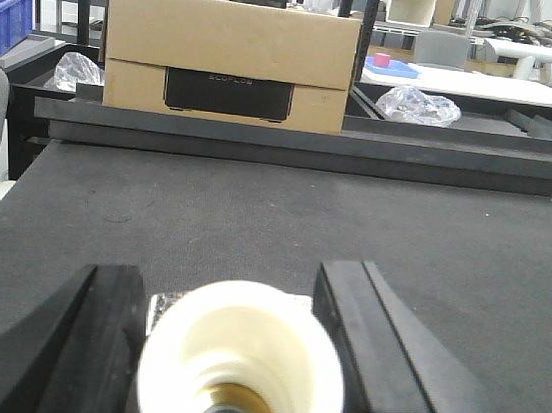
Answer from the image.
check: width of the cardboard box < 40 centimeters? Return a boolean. true
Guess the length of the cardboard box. 46.1 centimeters
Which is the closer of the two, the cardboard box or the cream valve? the cream valve
